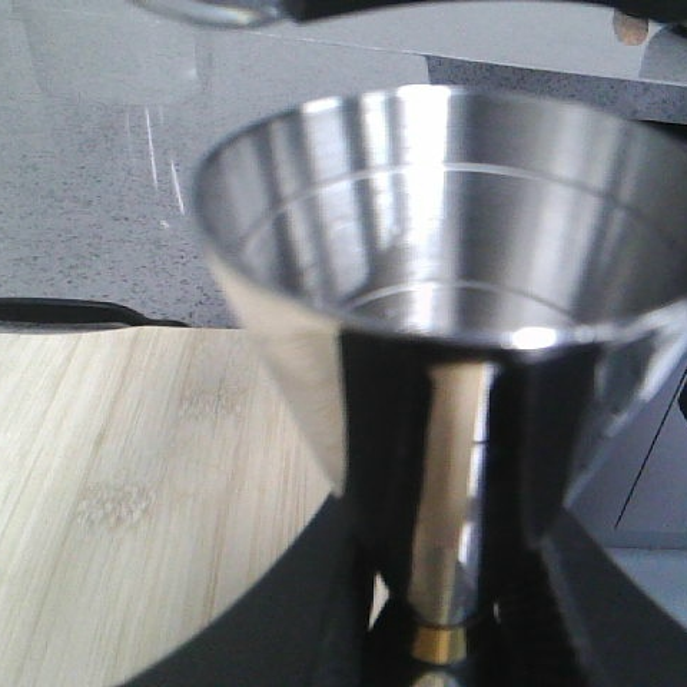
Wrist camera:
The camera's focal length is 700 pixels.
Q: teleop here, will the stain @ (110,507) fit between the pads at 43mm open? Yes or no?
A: yes
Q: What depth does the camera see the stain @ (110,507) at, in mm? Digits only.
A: 204
